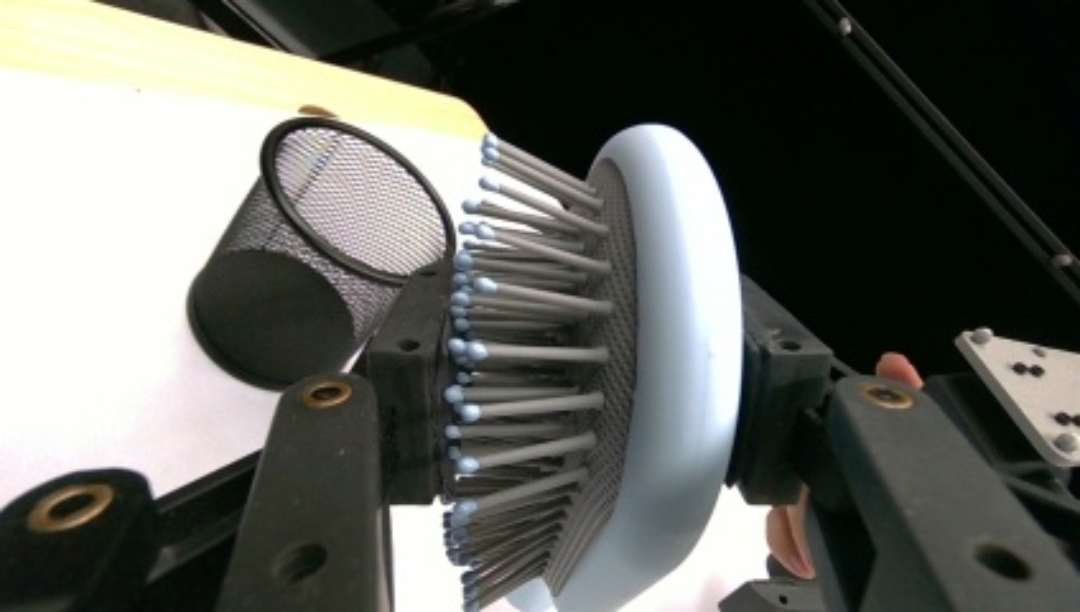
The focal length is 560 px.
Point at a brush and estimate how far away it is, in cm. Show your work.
Position in the image: (594, 348)
Edge pixels: (454, 367), (737, 367)
Apparent size = 737 - 454 = 283 px
Actual size ≈ 4.3 cm
Depth = focal length × actual size / apparent size = 560 × 4.3 / 283 = 8.5 cm
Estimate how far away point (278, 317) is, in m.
0.231
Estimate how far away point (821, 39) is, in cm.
100.8
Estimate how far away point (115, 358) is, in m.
0.224
